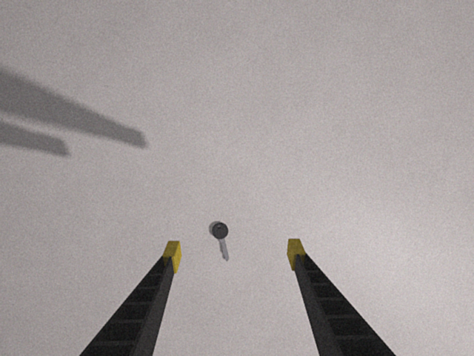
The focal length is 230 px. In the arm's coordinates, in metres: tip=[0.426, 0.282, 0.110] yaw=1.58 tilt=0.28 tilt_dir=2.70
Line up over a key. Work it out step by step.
Key: pixel (221, 236)
Where the gripper would land: (222, 206)
Error right in the picture ≈ -0.001 m
Error up in the picture ≈ -0.035 m
Picture right, in the arm's axes = (cos(yaw), sin(yaw)) = (cos(1.58), sin(1.58)) = (-0.009, 1.000)
Picture up, in the arm's axes = (-sin(yaw), cos(yaw)) = (-1.000, -0.009)
Move = error right × picture right + error up × picture up = -0.001 × (-0.009, 1.000) + (-0.035) × (-1.000, -0.009) = (0.035, -0.001) m
New position = tip + move = (0.426, 0.282) + (0.035, -0.001) = (0.461, 0.281) m
Length of the move = √(0.035² + (-0.001)²) = 0.035 m
Lined up to begin with (within 0.02 m)? 0.035 ≥ 0.02, so no
